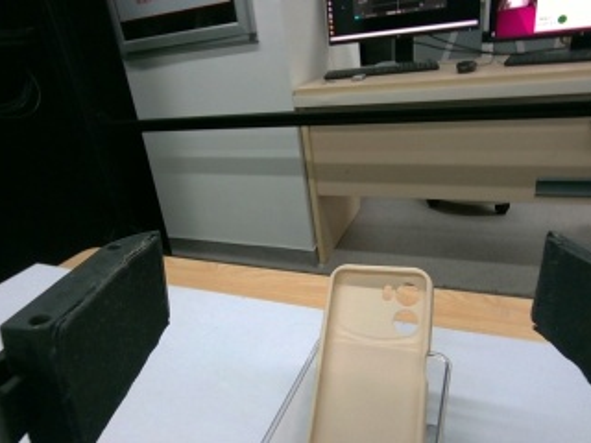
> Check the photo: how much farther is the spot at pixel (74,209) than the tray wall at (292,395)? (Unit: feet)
4 feet
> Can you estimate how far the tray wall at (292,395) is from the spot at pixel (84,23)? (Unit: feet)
5 feet
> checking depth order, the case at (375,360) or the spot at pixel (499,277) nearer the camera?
the case at (375,360)
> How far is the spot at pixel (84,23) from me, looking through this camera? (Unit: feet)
5 feet
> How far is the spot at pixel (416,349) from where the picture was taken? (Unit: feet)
1 foot
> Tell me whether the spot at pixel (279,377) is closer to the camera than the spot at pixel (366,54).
yep
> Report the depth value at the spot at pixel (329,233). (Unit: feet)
6 feet
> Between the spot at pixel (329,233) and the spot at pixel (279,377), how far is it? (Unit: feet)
5 feet
